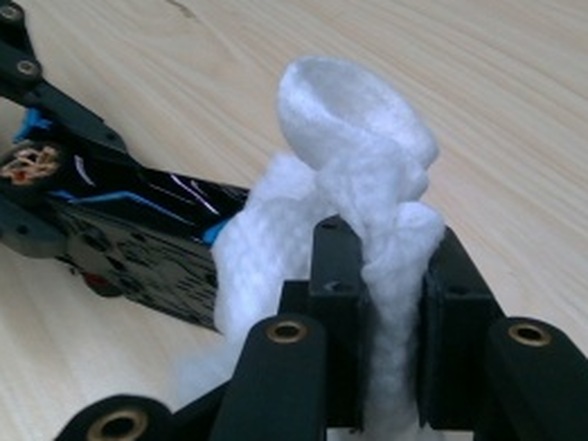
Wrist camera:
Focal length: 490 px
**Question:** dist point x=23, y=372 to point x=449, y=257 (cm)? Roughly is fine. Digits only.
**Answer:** 17

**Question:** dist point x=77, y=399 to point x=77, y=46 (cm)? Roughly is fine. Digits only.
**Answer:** 23

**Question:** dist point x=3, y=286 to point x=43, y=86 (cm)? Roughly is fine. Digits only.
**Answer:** 9

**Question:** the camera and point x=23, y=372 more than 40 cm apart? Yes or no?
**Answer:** no

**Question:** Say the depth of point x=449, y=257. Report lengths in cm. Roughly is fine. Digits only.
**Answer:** 8

